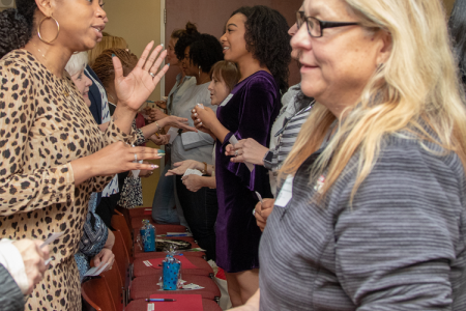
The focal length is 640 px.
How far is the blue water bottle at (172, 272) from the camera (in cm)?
315.2
